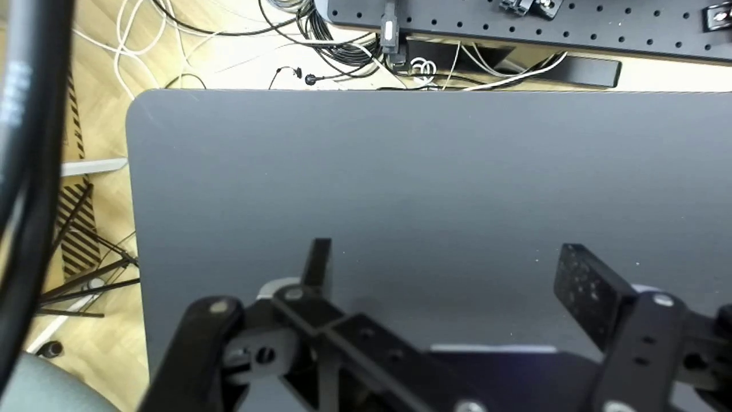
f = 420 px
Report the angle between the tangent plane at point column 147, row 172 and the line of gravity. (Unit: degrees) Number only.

90

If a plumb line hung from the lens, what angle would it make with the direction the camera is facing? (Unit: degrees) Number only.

14

